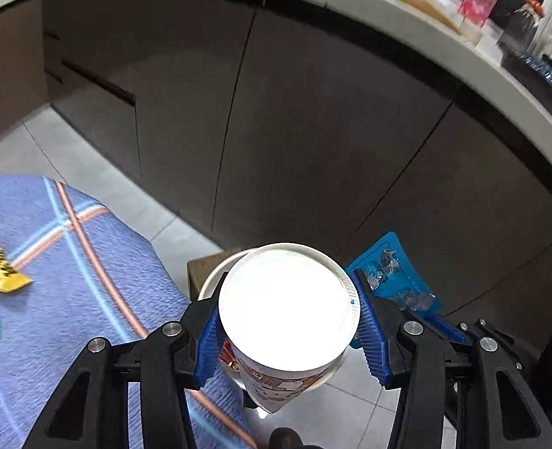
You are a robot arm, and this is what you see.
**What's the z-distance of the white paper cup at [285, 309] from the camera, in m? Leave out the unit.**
0.090

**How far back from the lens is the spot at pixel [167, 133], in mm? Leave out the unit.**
639

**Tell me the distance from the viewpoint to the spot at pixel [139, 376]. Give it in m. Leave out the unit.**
0.066

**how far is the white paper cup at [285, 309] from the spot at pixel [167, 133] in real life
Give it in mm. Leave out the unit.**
678

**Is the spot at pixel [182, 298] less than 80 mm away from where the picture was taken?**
No.

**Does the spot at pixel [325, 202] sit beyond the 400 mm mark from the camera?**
Yes.

